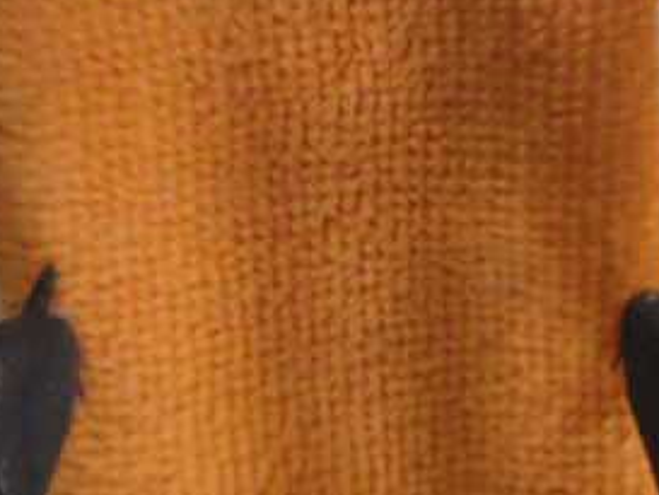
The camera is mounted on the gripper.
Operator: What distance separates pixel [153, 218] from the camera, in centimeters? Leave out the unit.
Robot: 17.1
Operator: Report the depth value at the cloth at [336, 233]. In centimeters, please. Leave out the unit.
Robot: 17.1
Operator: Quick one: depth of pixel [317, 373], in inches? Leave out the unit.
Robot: 6.7
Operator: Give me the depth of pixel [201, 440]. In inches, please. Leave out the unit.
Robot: 6.3
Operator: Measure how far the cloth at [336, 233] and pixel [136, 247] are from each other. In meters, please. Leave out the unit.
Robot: 0.022
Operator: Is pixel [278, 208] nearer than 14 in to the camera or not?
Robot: yes
